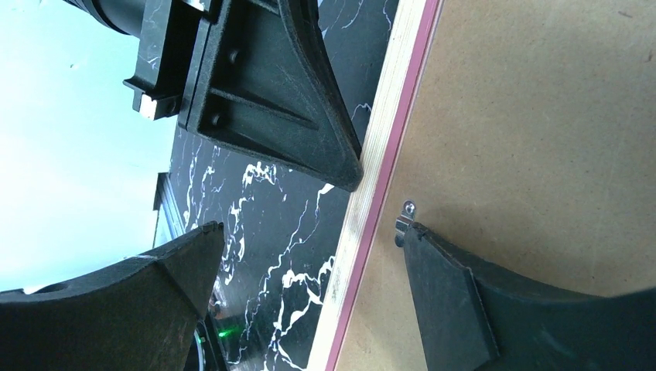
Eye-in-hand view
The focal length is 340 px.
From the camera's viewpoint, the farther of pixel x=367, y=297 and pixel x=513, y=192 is pixel x=367, y=297.
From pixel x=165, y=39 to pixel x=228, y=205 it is 10 inches.
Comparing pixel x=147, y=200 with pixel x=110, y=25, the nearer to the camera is pixel x=110, y=25.
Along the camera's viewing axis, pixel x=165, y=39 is 5 inches out.
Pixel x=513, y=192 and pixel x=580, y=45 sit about 2 inches from each other.
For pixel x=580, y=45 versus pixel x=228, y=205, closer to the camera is pixel x=580, y=45.
